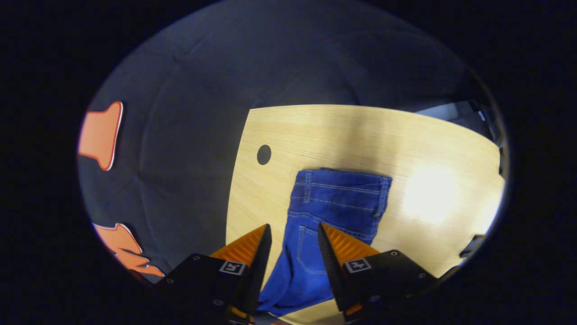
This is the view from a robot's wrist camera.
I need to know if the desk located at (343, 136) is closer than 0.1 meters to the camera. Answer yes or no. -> no
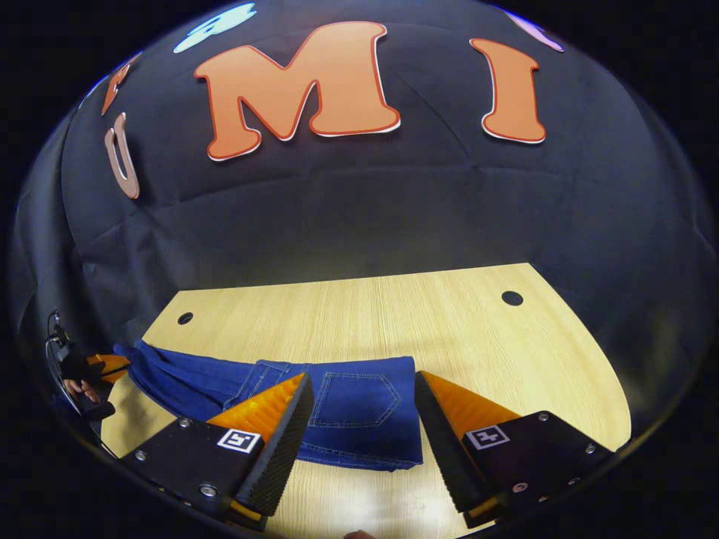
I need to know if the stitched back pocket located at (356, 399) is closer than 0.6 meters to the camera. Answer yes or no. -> yes
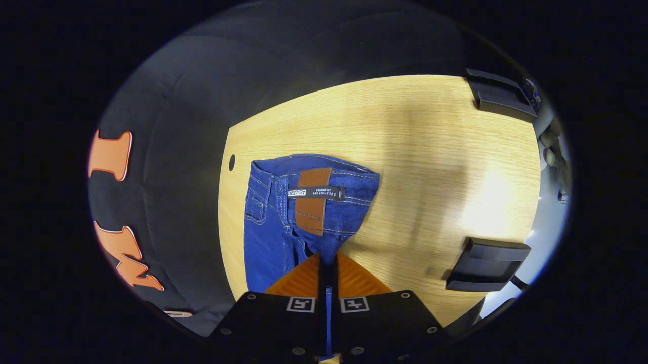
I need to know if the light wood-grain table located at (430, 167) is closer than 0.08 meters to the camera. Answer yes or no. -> no
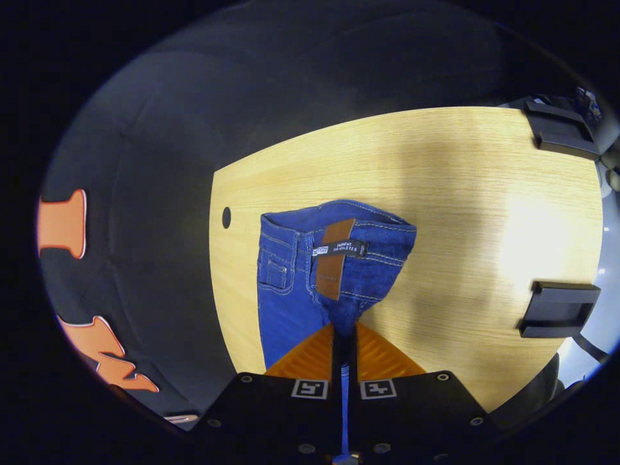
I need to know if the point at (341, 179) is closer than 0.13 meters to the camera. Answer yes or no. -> no
